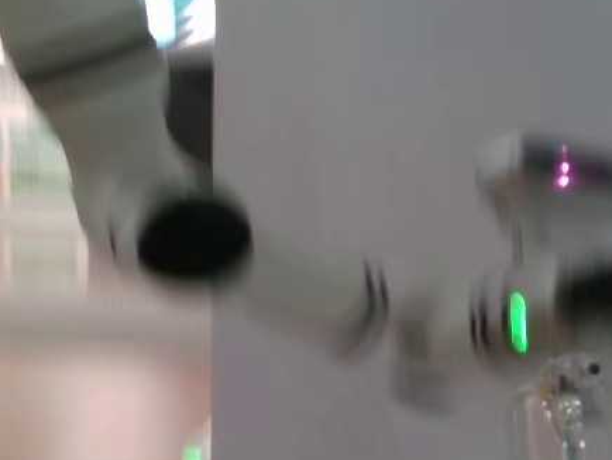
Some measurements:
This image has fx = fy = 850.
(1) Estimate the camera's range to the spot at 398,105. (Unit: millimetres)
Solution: Approximately 685 millimetres
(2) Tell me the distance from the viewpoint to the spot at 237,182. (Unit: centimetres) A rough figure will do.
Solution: Approximately 73 centimetres
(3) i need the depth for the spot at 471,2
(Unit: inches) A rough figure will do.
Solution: Approximately 26 inches
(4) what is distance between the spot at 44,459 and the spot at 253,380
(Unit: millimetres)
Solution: Approximately 2091 millimetres
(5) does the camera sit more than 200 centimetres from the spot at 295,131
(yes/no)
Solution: No
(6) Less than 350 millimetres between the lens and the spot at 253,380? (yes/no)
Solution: No
